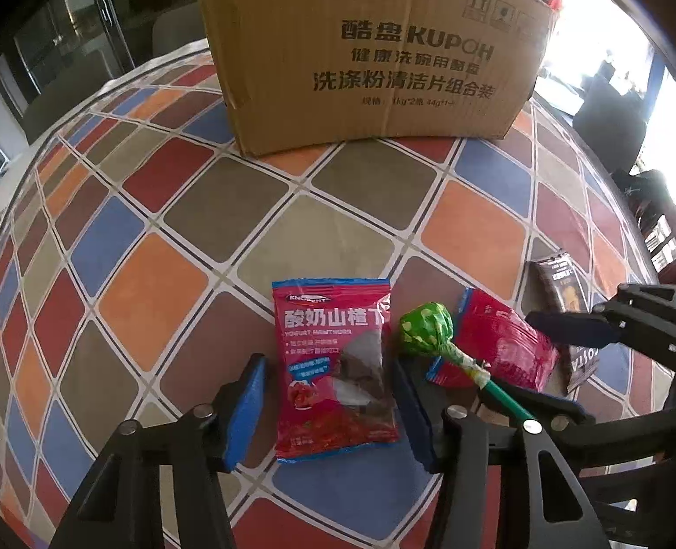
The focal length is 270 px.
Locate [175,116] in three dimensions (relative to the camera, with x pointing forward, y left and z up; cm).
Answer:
(20.7, 16.5, 16.8)

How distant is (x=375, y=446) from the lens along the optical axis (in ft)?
0.343

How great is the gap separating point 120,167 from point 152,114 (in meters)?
0.091

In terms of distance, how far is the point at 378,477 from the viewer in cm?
9.8

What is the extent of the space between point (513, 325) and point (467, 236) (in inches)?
2.55

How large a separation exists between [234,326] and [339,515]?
0.354ft

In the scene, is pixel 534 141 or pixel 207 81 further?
pixel 207 81

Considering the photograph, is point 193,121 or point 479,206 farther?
point 193,121

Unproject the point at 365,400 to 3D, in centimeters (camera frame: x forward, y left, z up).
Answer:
(10.1, -1.2, -5.1)

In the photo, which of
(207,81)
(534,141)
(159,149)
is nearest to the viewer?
(159,149)

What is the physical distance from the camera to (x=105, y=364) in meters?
0.111

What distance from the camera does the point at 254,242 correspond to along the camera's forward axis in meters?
0.145

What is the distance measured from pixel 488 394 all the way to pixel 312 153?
17.9cm

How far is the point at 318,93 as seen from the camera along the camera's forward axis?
13.3 cm

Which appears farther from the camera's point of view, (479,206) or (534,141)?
(534,141)

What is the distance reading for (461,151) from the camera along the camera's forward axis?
7.36 inches

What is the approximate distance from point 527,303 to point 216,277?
0.598 feet

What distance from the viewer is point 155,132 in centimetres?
19.6

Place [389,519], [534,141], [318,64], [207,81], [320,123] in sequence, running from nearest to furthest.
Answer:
[389,519], [318,64], [320,123], [534,141], [207,81]

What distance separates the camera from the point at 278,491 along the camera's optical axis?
0.307 feet

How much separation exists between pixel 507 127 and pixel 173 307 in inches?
11.28

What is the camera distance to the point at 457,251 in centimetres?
14.8

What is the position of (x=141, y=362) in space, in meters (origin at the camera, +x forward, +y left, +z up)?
(0.114, 0.108, -0.047)
